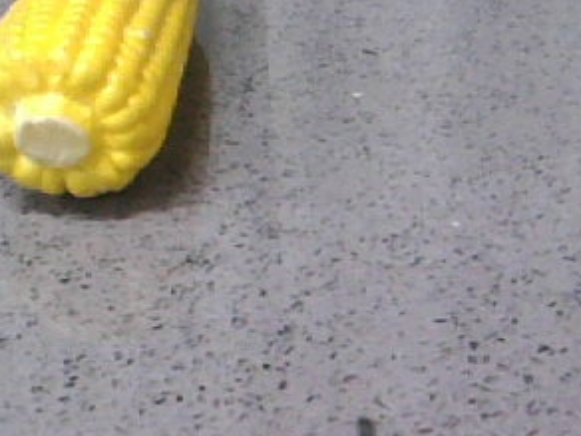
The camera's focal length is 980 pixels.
The distance from the camera to point (174, 82) is 27.2 centimeters.
Out of point (408, 18) and point (287, 435), the one further from the camera is point (408, 18).
As the crow flies, point (321, 182) to point (174, 82) is 4.8 centimeters.
From where the picture was taken, point (321, 182) is about 27.3 centimeters away.
Measured from the camera, point (245, 317) is 22.3 centimeters away.
The picture puts point (233, 243) at a depth of 24.8 centimeters.
